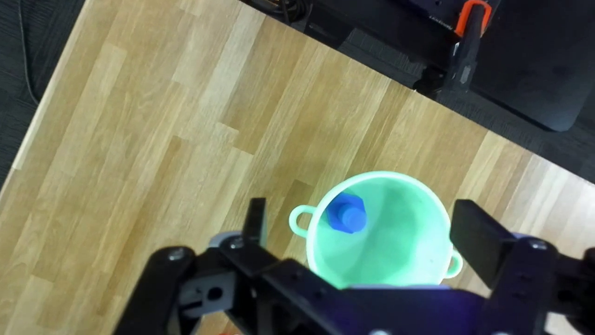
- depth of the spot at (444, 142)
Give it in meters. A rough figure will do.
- 0.42 m
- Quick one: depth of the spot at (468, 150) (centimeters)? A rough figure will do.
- 42 cm
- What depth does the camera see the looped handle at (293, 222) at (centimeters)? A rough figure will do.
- 37 cm
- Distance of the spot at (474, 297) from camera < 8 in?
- yes
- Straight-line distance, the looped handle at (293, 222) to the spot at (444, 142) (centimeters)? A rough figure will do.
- 21 cm
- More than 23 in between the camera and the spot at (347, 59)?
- no
